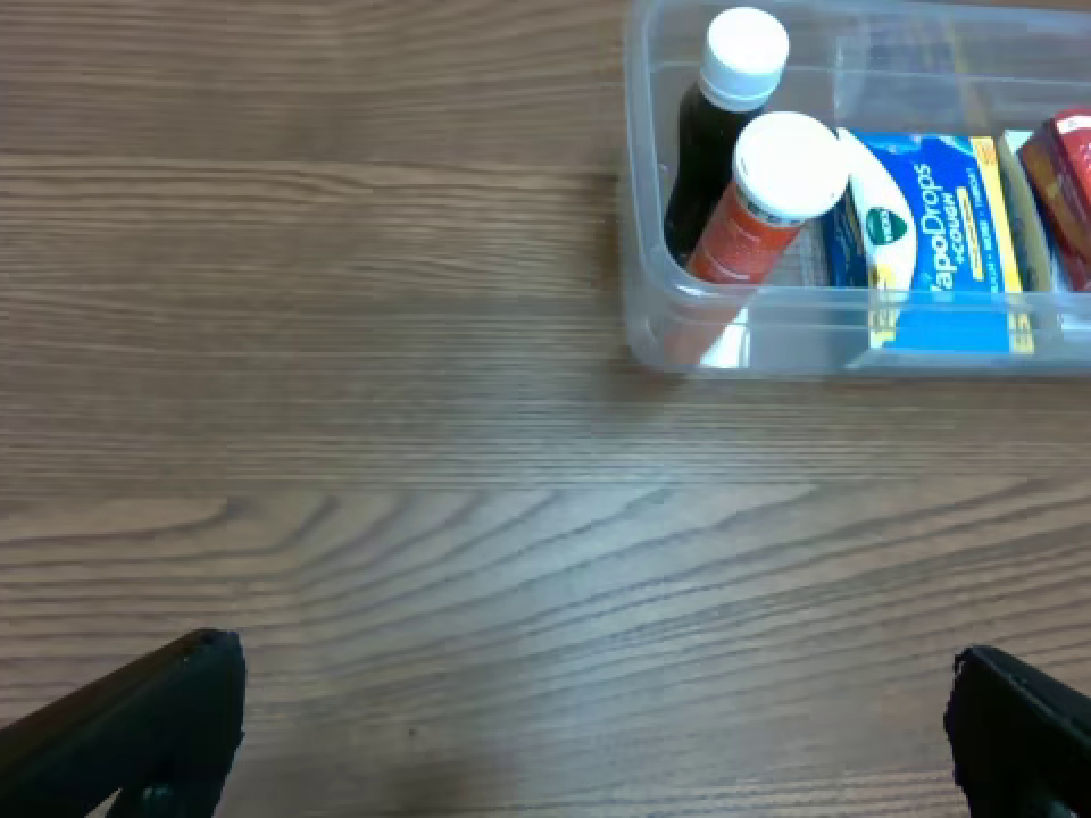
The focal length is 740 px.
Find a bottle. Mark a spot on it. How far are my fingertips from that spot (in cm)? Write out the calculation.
Where the fingertips would meet: pixel (586, 672), depth ≈ 9.5 cm
Bottle: pixel (789, 162), depth ≈ 21.2 cm
Forward = object depth - fingertip depth = 21.2 - 9.5 = 11.7 cm
Right of the fingertips ≈ 5.7 cm
Down from the fingertips ≈ -10.5 cm
Total distance = √(forward² + right² + down²) = √(11.7² + 5.7² + (-10.5)²) = 16.7 cm
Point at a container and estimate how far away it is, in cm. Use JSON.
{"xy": [901, 67], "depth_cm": 31.4}
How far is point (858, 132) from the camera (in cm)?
34.2
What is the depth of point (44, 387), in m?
0.30
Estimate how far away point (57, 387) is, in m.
0.30
